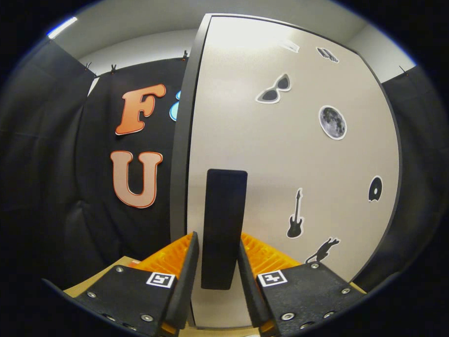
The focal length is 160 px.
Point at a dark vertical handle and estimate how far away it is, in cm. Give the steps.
Position in the image: (226, 181)
Opposite edges: (203, 228), (241, 231)
Span in the image = √((241 - 203)² + (231 - 228)²) = 38 px
True span ≈ 3.1 cm
Distance from the camera = focal length × true span / span in the image = 160 × 3.1 / 38 = 13.1 cm
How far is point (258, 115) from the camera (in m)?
0.159
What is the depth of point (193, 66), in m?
0.159
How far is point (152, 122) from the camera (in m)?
0.731
